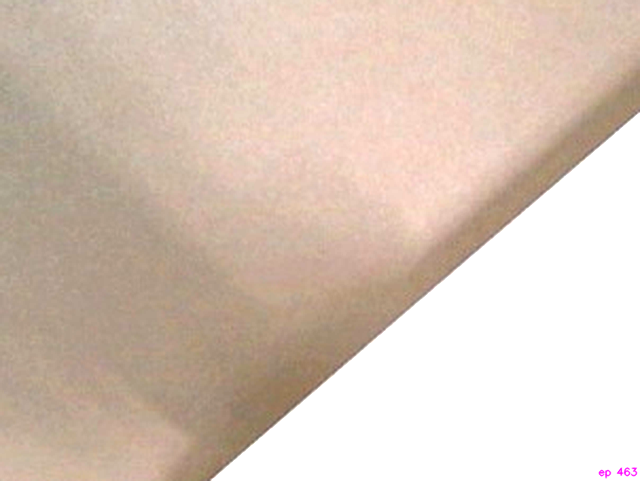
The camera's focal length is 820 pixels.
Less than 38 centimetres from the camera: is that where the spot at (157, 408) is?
yes
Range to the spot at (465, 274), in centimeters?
20.1 centimetres
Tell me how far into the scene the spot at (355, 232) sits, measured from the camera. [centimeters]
20.8 centimetres
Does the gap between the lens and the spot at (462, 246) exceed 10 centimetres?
yes
